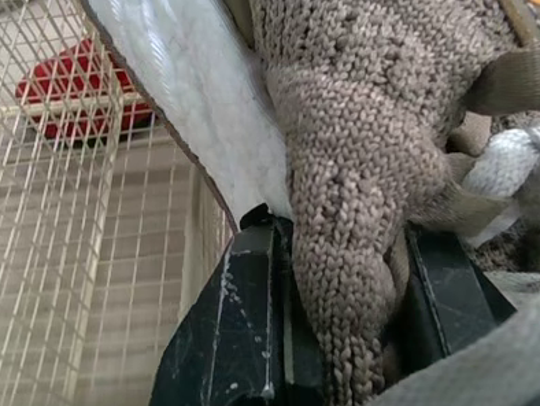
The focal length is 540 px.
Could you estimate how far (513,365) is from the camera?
0.190 feet

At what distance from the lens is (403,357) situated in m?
0.064

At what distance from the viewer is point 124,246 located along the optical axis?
283 millimetres

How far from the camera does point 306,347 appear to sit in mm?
61

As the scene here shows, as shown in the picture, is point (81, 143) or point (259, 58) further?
point (81, 143)

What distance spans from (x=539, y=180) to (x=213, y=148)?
57 millimetres

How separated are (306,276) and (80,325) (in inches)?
8.82

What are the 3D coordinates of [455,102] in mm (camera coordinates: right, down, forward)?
(26, -14, 75)

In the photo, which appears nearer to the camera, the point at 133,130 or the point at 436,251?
the point at 436,251

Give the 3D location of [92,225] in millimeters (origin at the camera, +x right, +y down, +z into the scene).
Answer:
(-95, 12, 293)

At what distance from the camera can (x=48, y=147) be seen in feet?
1.069

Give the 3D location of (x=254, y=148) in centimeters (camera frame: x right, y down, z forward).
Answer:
(-0.3, -0.9, 9.0)

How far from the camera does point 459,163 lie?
0.249ft

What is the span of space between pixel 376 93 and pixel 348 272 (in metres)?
0.022

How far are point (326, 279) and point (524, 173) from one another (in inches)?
1.34

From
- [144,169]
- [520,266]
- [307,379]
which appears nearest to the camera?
[307,379]

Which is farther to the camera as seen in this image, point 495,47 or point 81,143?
point 81,143

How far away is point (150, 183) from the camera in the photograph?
305mm

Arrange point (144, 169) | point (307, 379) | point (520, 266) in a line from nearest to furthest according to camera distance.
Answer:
point (307, 379) → point (520, 266) → point (144, 169)

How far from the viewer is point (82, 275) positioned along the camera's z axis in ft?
0.908

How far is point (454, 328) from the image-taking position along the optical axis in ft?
0.190

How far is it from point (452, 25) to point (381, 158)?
0.021 metres

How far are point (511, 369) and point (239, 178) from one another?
5.5 cm
